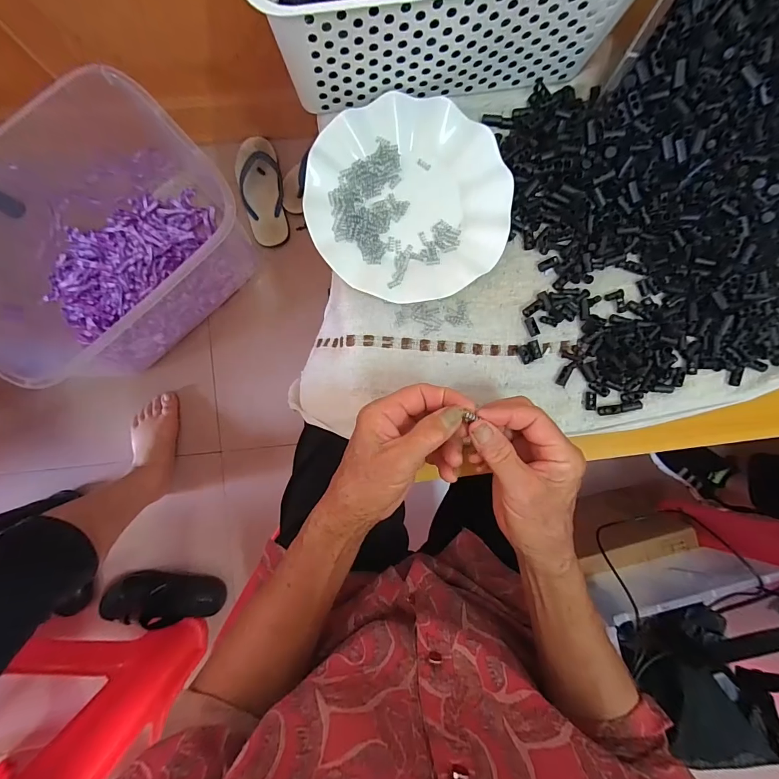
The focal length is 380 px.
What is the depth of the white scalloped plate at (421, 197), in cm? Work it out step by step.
Endpoints: (405, 93), (405, 304)
Actual size ≈ 19.5 cm
Size in pixels = 304 - 93 = 211 px
Distance = focal length * actual size / size in pixels = 380 * 19.5 / 211 = 35.1 cm
